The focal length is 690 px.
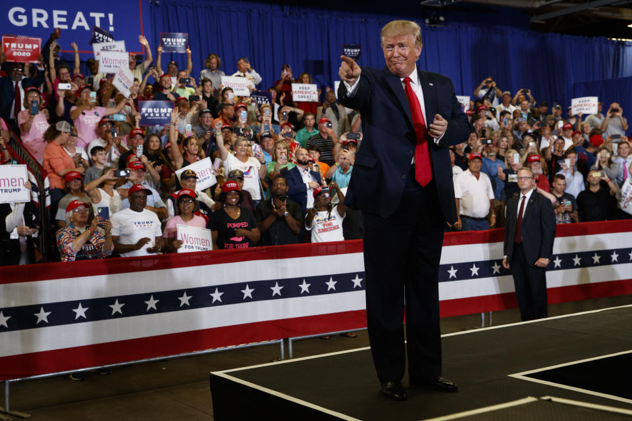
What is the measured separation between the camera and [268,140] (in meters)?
9.64

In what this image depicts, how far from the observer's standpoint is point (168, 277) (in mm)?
5844

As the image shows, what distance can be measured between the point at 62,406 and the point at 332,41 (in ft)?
40.8

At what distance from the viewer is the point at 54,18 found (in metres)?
12.2

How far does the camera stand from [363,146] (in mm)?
3121

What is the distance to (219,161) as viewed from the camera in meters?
8.61

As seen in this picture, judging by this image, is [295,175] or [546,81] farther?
[546,81]

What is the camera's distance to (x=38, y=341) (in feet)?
17.5

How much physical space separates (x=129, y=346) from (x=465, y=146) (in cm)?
744

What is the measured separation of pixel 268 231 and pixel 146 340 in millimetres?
2240

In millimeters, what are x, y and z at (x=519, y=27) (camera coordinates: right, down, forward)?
(5884, -5294, 19859)

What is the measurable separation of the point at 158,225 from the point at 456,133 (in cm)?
436

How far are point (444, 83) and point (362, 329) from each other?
186 inches

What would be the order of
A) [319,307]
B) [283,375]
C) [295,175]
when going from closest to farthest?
[283,375] → [319,307] → [295,175]

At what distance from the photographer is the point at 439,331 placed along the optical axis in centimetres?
331

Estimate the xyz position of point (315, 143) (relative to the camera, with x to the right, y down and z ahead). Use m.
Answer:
(-0.01, -0.99, 10.09)

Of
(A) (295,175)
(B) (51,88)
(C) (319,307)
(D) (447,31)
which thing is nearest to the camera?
(C) (319,307)

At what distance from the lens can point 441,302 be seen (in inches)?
281

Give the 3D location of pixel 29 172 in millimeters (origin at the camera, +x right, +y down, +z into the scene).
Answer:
(-3274, -441, 7871)

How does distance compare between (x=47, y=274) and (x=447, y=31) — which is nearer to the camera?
(x=47, y=274)

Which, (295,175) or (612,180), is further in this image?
(612,180)

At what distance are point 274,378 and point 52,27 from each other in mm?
10585

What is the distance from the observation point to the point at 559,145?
11.7 m
